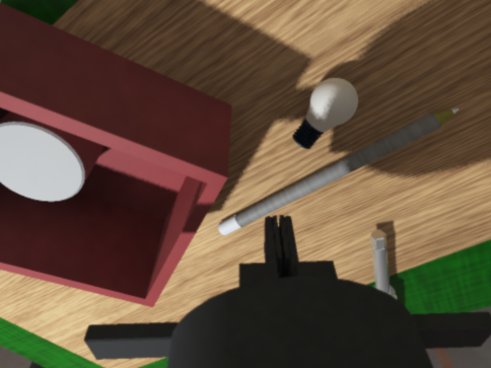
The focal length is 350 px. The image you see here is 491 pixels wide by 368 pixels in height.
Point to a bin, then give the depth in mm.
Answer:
(120, 186), 207 mm

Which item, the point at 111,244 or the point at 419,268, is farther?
the point at 419,268

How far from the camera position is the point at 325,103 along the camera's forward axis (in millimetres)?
157

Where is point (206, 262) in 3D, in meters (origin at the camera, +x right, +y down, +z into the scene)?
(-0.029, 0.058, 0.256)

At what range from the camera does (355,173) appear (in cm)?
20.5

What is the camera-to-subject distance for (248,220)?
0.216 metres

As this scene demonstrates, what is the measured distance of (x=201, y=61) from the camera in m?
0.164

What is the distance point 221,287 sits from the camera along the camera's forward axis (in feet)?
0.900

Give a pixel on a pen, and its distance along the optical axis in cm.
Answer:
(338, 169), 19.4 cm

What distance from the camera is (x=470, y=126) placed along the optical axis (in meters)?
0.186

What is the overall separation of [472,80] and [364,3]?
0.069 meters

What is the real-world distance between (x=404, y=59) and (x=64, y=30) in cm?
15.5

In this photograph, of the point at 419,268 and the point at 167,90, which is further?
the point at 419,268

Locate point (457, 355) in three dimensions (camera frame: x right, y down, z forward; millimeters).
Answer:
(1056, 852, 1734)

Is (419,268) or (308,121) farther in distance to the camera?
(419,268)

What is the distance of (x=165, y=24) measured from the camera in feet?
0.505

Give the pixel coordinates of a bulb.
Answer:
(327, 111)

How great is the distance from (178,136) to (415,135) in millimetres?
121

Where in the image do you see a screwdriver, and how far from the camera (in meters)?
(381,262), 0.234 meters

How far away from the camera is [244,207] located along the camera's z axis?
0.222 meters

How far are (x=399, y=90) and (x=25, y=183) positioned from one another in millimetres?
186

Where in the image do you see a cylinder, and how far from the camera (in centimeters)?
[39,158], 15.6 centimeters
